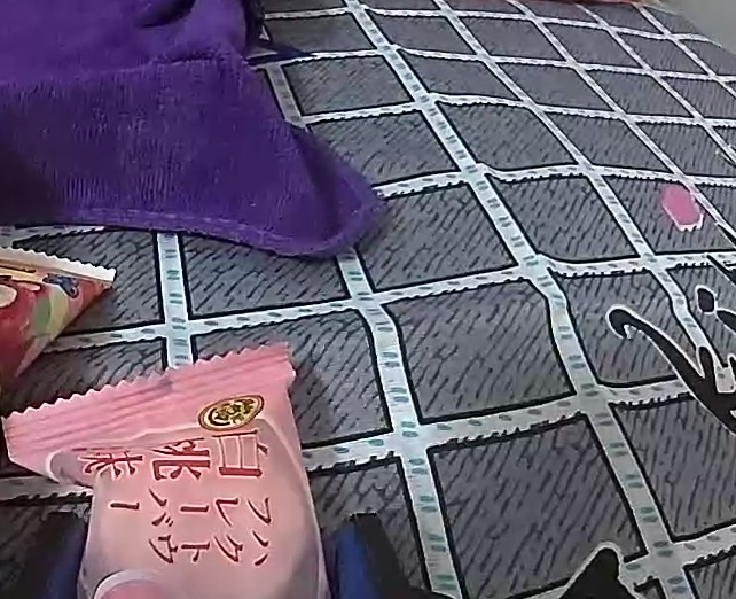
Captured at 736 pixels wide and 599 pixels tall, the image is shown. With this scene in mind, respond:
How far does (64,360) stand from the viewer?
0.140 metres

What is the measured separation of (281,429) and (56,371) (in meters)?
0.052

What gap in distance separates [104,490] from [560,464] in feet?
0.286

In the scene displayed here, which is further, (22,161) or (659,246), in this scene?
(659,246)

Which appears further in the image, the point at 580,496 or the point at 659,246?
the point at 659,246

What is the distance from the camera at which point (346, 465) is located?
0.430ft

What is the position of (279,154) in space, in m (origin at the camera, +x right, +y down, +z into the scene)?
(-0.020, -0.034, 0.165)

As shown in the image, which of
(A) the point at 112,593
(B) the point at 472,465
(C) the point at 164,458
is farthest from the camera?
(B) the point at 472,465

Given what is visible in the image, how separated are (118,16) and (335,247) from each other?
0.501 feet

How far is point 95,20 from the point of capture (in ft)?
0.810

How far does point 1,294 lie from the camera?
0.406ft

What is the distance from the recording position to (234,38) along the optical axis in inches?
7.22

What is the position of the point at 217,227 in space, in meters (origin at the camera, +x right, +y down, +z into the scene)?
(-0.036, -0.017, 0.166)

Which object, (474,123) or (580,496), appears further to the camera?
(474,123)

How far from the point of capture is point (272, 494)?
114mm

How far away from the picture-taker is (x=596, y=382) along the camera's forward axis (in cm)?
15.2

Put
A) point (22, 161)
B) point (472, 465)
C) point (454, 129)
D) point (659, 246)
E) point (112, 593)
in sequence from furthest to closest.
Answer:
point (454, 129)
point (659, 246)
point (22, 161)
point (472, 465)
point (112, 593)

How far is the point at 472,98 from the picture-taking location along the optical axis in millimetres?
231

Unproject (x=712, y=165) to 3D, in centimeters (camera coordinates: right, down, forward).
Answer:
(12.9, -5.0, 23.7)

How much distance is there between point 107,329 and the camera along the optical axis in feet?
0.483

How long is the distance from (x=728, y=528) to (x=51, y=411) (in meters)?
0.140

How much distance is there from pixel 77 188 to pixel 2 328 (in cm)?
5.8

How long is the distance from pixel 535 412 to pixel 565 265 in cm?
4.8
